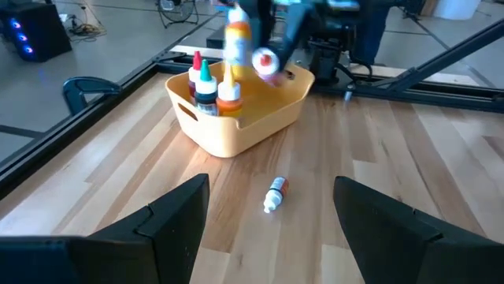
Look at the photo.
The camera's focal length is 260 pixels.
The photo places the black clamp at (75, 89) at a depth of 443 millimetres.
